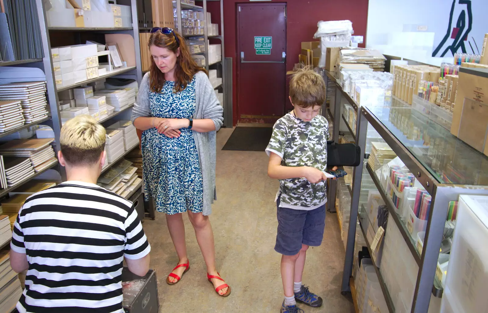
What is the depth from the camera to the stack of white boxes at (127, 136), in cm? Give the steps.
Edge pixels: (116, 122), (133, 145)
Real size parallel to the image plane ≈ 26.5 cm
Size in the image = √((133 − 116)² + (145 − 122)²) = 29 px
Focal length ≈ 370 px
Depth = focal length × real size / size in the image = 370 × 26.5 / 29 = 338.1 cm
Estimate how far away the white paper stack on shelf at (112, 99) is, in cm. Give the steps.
Edge pixels: (95, 95), (135, 92)
Real size parallel to the image plane ≈ 34.6 cm
Size in the image = √((135 − 95)² + (95 − 92)²) = 40 px
Depth = focal length × real size / size in the image = 370 × 34.6 / 40 = 320.1 cm
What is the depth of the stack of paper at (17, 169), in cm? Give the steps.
Edge pixels: (4, 171), (34, 171)
Real size parallel to the image plane ≈ 16.2 cm
Size in the image = 34 − 4 = 30 px
Depth = focal length × real size / size in the image = 370 × 16.2 / 30 = 199.8 cm
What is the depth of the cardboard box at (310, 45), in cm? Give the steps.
Edge pixels: (300, 46), (319, 45)
Real size parallel to the image plane ≈ 27.5 cm
Size in the image = √((319 − 300)² + (46 − 45)²) = 19 px
Depth = focal length × real size / size in the image = 370 × 27.5 / 19 = 535.5 cm
